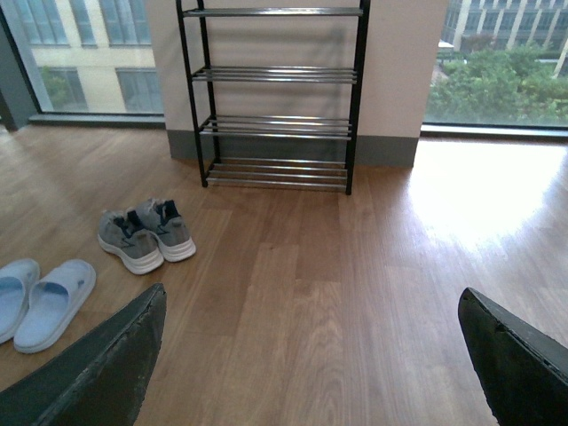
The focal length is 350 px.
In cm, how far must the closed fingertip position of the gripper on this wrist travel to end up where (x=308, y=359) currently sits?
62.2

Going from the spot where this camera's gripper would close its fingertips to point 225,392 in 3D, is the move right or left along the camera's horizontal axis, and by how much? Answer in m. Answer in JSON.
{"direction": "left", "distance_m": 0.110}

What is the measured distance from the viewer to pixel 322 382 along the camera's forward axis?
63.2 centimetres

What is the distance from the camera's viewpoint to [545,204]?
3.724 ft

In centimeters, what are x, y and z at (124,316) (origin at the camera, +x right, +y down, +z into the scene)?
(-3.7, 2.3, 8.2)

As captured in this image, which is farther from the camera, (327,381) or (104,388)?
(327,381)

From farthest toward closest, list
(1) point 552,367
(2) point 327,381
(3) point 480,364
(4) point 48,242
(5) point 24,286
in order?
1. (4) point 48,242
2. (5) point 24,286
3. (2) point 327,381
4. (3) point 480,364
5. (1) point 552,367

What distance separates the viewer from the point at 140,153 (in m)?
1.535

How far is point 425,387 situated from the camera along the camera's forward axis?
62.0cm

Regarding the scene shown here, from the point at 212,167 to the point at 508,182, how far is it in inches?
43.23

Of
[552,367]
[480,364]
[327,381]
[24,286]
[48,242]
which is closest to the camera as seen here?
[552,367]

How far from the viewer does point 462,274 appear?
33.84 inches

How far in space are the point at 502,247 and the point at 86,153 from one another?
1.607 meters

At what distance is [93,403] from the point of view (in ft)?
0.221

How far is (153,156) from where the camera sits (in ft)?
4.911

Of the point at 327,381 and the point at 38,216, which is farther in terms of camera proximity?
the point at 38,216

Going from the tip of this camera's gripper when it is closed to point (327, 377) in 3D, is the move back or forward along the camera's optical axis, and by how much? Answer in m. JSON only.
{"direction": "forward", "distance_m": 0.538}

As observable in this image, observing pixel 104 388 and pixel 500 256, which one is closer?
pixel 104 388

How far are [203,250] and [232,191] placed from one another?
34.0cm

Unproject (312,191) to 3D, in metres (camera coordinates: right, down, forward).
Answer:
(0.100, -0.091, 1.238)

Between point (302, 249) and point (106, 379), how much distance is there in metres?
0.891

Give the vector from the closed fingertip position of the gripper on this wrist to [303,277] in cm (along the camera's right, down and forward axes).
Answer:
(3.8, 12.4, 76.2)

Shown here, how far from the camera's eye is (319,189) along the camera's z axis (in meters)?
1.248

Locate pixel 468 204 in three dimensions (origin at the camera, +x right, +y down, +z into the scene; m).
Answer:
(0.599, -0.042, 1.145)

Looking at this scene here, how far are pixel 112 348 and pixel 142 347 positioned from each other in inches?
0.46

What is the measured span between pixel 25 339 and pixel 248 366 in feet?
1.506

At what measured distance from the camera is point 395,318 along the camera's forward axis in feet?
2.462
